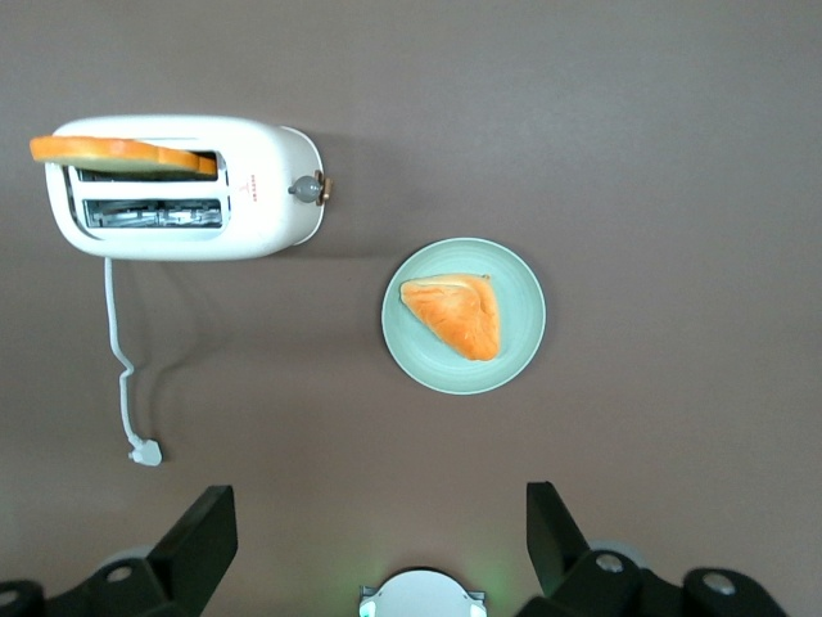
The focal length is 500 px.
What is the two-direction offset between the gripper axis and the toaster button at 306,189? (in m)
0.093 metres to the left; 0.124 metres up

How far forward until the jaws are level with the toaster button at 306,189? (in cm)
About 31.4 centimetres

